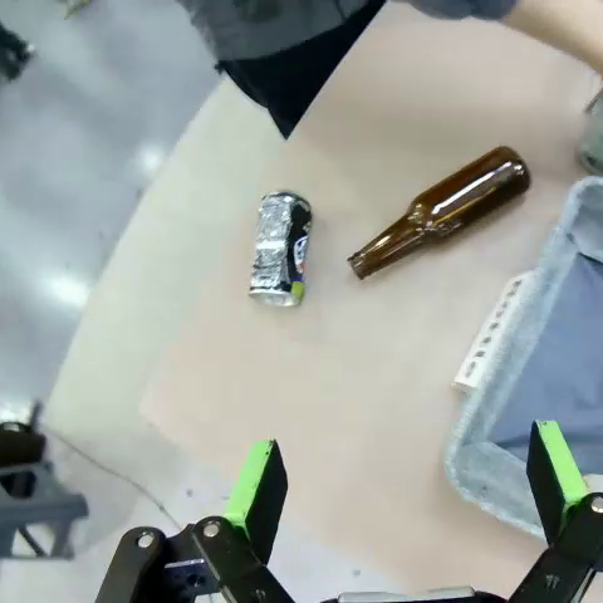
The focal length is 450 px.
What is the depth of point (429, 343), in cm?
42.5
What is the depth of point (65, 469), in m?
1.520
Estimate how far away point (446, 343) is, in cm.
42.1
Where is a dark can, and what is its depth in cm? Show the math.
Position in the image: (285, 214)
Edge pixels: (275, 305), (288, 192)
Size in pixels = √((288 − 275)² + (305 − 192)²) = 114 px
Physical size ≈ 11.3 cm
Distance from the camera = focal length × physical size / size in pixels = 450 × 11.3 / 114 = 44.6 cm
